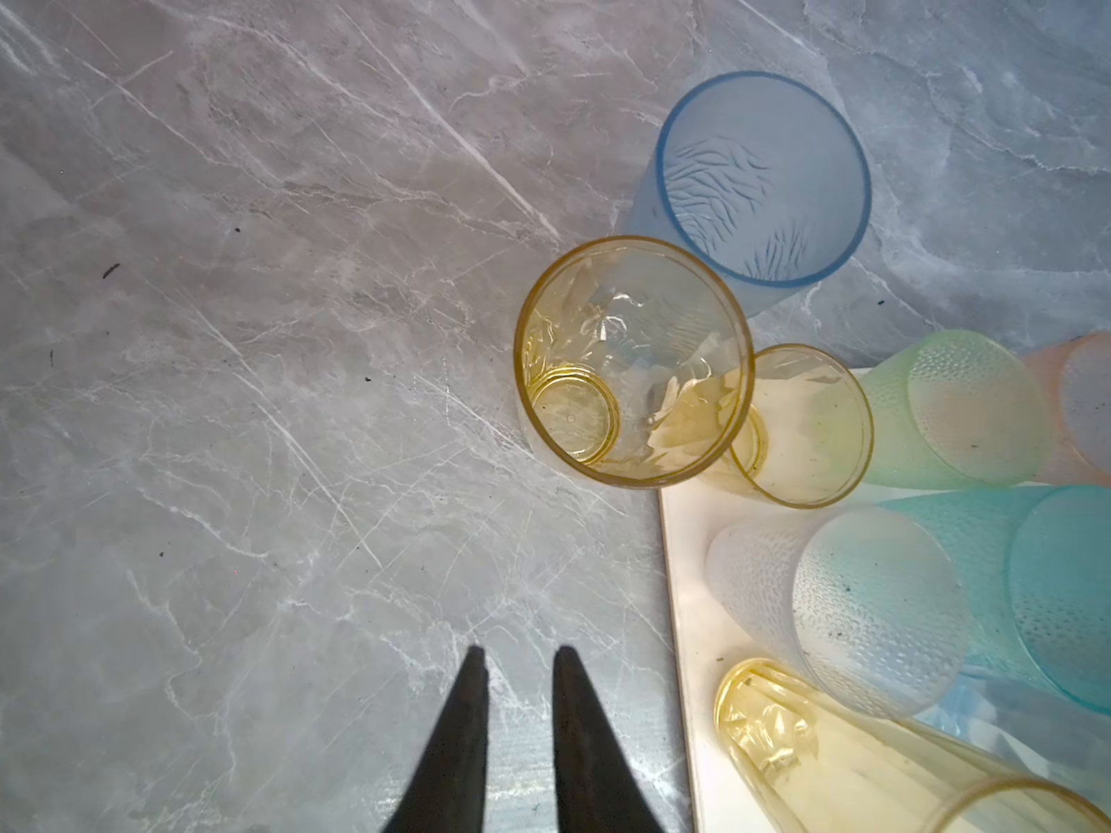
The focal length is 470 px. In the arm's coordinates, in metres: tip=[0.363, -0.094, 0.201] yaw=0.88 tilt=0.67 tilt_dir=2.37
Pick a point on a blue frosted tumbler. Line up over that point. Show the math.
Blue frosted tumbler: at (1064, 609)
Where the gripper would land: (496, 569)
Error right in the picture ≈ 0.213 m
Error up in the picture ≈ -0.004 m
Picture right, in the arm's axes = (cos(yaw), sin(yaw)) = (cos(0.88), sin(0.88)) = (0.637, 0.771)
Picture up, in the arm's axes = (-sin(yaw), cos(yaw)) = (-0.771, 0.637)
Move = error right × picture right + error up × picture up = 0.213 × (0.637, 0.771) + (-0.004) × (-0.771, 0.637) = (0.139, 0.162) m
Goal = tip + move = (0.363, -0.094) + (0.139, 0.162) = (0.502, 0.068) m
Length of the move = √(0.139² + 0.162²) = 0.213 m
Lined up before moving (within 0.02 m)? 0.213 ≥ 0.02, so no
